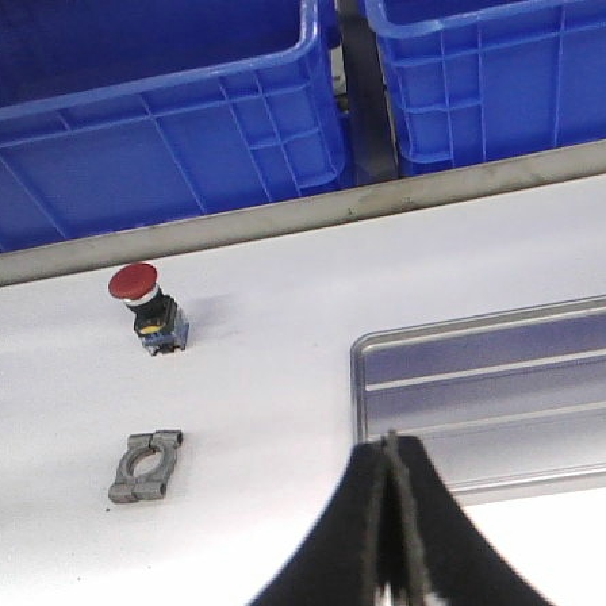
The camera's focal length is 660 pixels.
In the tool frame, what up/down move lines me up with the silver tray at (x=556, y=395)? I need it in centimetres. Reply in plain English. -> In gripper coordinates, the vertical correction needed to align with the silver tray at (x=556, y=395) is 14.5cm down.
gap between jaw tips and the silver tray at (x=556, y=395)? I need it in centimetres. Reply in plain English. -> The silver tray at (x=556, y=395) sits 36.3cm from the gripper's fingertips.
